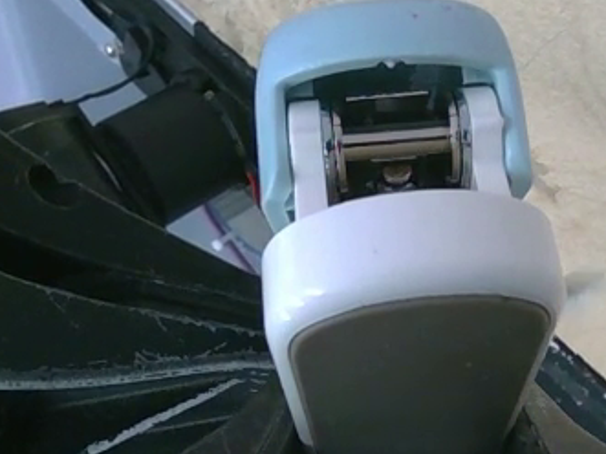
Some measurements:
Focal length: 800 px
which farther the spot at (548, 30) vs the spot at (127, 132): spot at (127, 132)
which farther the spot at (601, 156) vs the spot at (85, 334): spot at (601, 156)
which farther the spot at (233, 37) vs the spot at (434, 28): spot at (233, 37)
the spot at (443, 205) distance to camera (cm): 7
